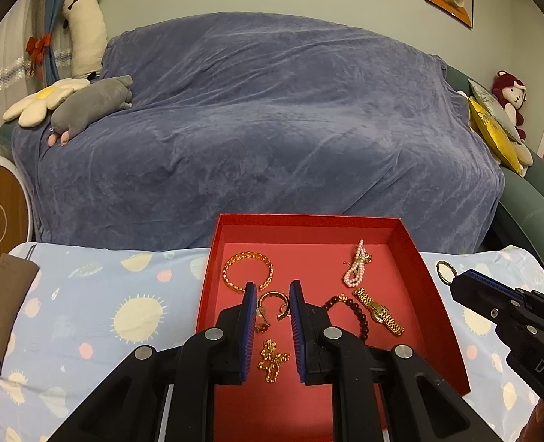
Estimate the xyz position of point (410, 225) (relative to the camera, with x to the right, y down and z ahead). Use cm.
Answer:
(49.2, 1.0, 72.3)

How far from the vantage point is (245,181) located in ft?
2.168

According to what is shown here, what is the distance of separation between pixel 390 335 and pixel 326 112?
791mm

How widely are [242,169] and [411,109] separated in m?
0.874

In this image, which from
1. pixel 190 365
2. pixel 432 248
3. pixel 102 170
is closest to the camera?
pixel 190 365

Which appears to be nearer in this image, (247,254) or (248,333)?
(248,333)

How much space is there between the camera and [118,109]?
807mm

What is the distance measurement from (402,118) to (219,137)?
0.781m

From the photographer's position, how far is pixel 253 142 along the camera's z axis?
62.6 centimetres

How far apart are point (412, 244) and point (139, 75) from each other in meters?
1.351

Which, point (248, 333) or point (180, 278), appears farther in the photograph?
point (180, 278)

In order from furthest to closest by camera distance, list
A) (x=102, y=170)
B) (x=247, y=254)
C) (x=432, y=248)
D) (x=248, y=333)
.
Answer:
(x=432, y=248)
(x=102, y=170)
(x=247, y=254)
(x=248, y=333)

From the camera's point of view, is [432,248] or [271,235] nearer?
[271,235]

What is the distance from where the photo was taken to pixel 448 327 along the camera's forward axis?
163 millimetres

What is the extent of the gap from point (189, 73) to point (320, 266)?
1.023 meters

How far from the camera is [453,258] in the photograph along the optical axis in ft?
0.978

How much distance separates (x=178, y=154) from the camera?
2.034ft

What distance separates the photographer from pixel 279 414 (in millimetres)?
149

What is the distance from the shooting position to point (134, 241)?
746 millimetres

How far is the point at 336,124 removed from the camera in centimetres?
69.7

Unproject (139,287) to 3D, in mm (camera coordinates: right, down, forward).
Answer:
(-158, 77, 237)

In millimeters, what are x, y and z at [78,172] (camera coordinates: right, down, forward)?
(-682, -182, 597)

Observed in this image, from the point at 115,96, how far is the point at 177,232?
71.4 centimetres
